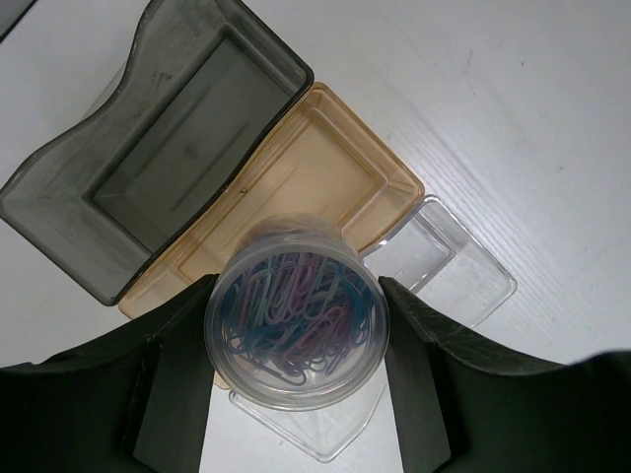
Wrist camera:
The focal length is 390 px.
[request] In this picture, how far from the camera is the point at (118, 14), in inches? Number only.
[reply] 9.1
[request] Let me check the distance from the point at (91, 56) to the point at (406, 324). In inches, please. Number only.
[reply] 9.9
[request] How far off is the point at (406, 324) from whoever took this picture, in inches? Number only.
[reply] 4.1
[request] how much further back is the point at (578, 228) compared to the point at (390, 318)
In inches, please. Number only.
[reply] 5.8
[request] Find out if the point at (91, 56) is farther than 20 inches from the camera
[reply] Nope
[request] I need the actual distance from the point at (118, 14) to the point at (87, 33), not the on-screen one. In inches, please. Number only.
[reply] 0.9
[request] Depth to the point at (169, 117), please. In inches, please. Number only.
[reply] 9.6
